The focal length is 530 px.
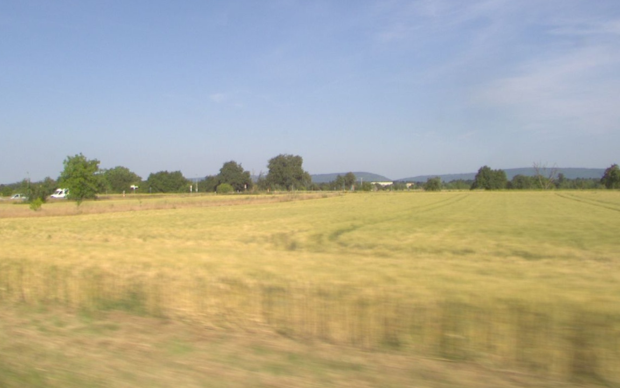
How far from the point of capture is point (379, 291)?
6.48 metres

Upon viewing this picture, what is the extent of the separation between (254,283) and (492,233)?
14763 millimetres

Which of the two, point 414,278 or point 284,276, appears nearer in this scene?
point 284,276

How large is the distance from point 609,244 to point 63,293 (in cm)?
1517

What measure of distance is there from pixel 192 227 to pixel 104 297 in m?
14.8

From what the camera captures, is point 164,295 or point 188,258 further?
point 188,258

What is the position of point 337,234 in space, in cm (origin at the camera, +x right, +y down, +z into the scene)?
(104, 156, 2129)

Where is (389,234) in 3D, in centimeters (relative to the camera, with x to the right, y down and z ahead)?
(270, 136, 1886)

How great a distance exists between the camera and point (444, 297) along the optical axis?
19.8ft

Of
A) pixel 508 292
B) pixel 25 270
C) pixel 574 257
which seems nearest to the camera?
pixel 508 292

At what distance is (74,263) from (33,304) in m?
0.86

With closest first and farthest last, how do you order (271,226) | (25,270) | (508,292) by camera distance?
1. (508,292)
2. (25,270)
3. (271,226)

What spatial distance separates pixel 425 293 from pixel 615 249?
416 inches

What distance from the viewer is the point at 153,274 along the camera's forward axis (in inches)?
292

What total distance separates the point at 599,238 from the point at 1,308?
17.1 m

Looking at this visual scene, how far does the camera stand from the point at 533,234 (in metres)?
19.0

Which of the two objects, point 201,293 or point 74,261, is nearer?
point 201,293

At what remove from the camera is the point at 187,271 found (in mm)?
7376

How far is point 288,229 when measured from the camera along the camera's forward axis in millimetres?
21525

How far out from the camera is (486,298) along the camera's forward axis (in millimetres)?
5751

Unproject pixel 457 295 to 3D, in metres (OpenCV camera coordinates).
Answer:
(1.66, 1.11, 6.30)

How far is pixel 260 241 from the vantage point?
16572mm

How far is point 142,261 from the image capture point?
7.93m
